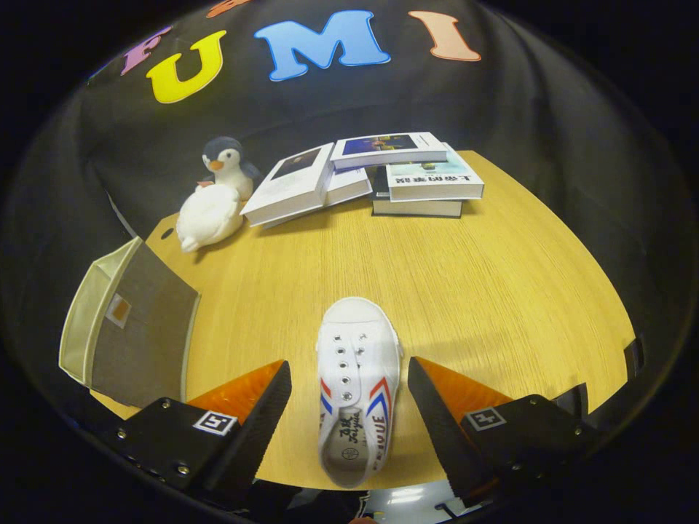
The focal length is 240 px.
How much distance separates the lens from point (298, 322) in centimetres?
29.7

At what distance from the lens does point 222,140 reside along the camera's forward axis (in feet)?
1.464

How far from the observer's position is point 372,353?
20.1 cm

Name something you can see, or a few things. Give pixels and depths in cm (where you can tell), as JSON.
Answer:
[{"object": "wooden table", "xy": [501, 292], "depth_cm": 26.0}, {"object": "white plush", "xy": [210, 215], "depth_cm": 42.9}, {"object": "storage box", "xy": [144, 327]}, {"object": "white canvas shoe", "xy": [359, 364], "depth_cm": 19.4}, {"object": "penguin plush", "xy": [228, 169], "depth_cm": 48.3}]

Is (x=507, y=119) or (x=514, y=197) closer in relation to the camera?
(x=514, y=197)

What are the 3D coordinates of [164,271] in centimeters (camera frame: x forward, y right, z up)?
(29.4, -28.9, -1.4)

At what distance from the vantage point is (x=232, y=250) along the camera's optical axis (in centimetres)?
44.6

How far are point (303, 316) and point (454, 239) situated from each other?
260mm

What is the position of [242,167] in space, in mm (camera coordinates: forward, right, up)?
(510, -264, 274)

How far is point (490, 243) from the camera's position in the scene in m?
0.324

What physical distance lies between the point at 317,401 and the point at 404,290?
187 mm

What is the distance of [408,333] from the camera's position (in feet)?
0.831

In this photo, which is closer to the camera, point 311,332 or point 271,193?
point 311,332

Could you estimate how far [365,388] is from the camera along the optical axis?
0.578 feet

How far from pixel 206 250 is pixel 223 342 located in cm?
28.3

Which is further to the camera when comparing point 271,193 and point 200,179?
point 200,179

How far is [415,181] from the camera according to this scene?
1.221 feet

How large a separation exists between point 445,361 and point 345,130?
0.744 meters
